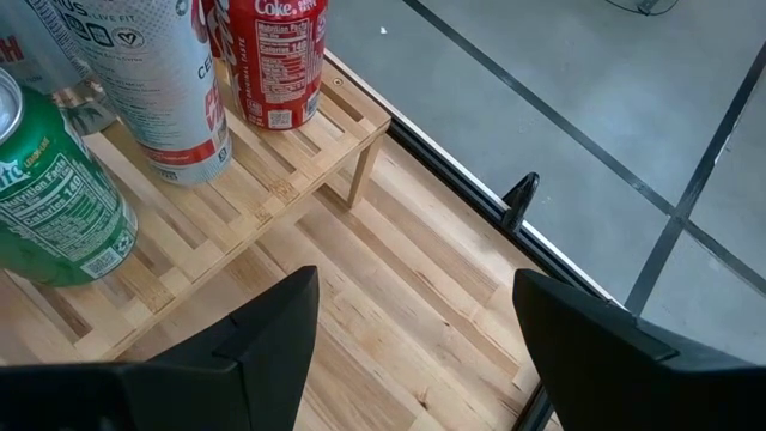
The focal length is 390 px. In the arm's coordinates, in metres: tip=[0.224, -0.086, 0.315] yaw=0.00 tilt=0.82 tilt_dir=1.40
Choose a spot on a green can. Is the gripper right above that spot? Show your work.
Green can: pixel (67, 216)
Spot straight below the gripper: (343, 368)
Offset right in the image ≈ -0.149 m
Offset up in the image ≈ 0.047 m
Image right, in the arm's axes = (cos(yaw), sin(yaw)) = (cos(0.00), sin(0.00)) = (1.000, 0.000)
Image up, in the arm's axes = (-sin(yaw), cos(yaw)) = (0.000, 1.000)
Move = offset right × image right + offset up × image up = -0.149 × (1.000, 0.000) + 0.047 × (0.000, 1.000) = (-0.149, 0.047) m
Target = tip + move = (0.224, -0.086) + (-0.149, 0.047) = (0.075, -0.039) m
Length of the move = √((-0.149)² + 0.047²) = 0.156 m
Lined up (within 0.02 m)? 0.156 ≥ 0.02, so no
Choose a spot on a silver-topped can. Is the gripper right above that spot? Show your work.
Silver-topped can: pixel (41, 55)
Spot straight below the gripper: (343, 368)
Offset right in the image ≈ -0.190 m
Offset up in the image ≈ 0.138 m
Image right, in the arm's axes = (cos(yaw), sin(yaw)) = (cos(0.00), sin(0.00)) = (1.000, 0.000)
Image up, in the arm's axes = (-sin(yaw), cos(yaw)) = (0.000, 1.000)
Move = offset right × image right + offset up × image up = -0.190 × (1.000, 0.000) + 0.138 × (0.000, 1.000) = (-0.190, 0.138) m
Target = tip + move = (0.224, -0.086) + (-0.190, 0.138) = (0.034, 0.052) m
Length of the move = √((-0.190)² + 0.138²) = 0.235 m
Lined up (within 0.02 m)? 0.235 ≥ 0.02, so no
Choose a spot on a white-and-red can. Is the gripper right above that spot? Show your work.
White-and-red can: pixel (141, 37)
Spot straight below the gripper: (343, 368)
Offset right in the image ≈ -0.113 m
Offset up in the image ≈ 0.108 m
Image right, in the arm's axes = (cos(yaw), sin(yaw)) = (cos(0.00), sin(0.00)) = (1.000, 0.000)
Image up, in the arm's axes = (-sin(yaw), cos(yaw)) = (0.000, 1.000)
Move = offset right × image right + offset up × image up = -0.113 × (1.000, 0.000) + 0.108 × (0.000, 1.000) = (-0.113, 0.108) m
Target = tip + move = (0.224, -0.086) + (-0.113, 0.108) = (0.111, 0.022) m
Length of the move = √((-0.113)² + 0.108²) = 0.156 m
Lined up (within 0.02 m)? 0.156 ≥ 0.02, so no
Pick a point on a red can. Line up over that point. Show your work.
Red can: pixel (272, 29)
Spot straight below the gripper: (343, 368)
Offset right in the image ≈ -0.068 m
Offset up in the image ≈ 0.157 m
Image right, in the arm's axes = (cos(yaw), sin(yaw)) = (cos(0.00), sin(0.00)) = (1.000, 0.000)
Image up, in the arm's axes = (-sin(yaw), cos(yaw)) = (0.000, 1.000)
Move = offset right × image right + offset up × image up = -0.068 × (1.000, 0.000) + 0.157 × (0.000, 1.000) = (-0.068, 0.157) m
Target = tip + move = (0.224, -0.086) + (-0.068, 0.157) = (0.156, 0.071) m
Length of the move = √((-0.068)² + 0.157²) = 0.171 m
Already lined up (within 0.02 m)? 0.171 ≥ 0.02, so no
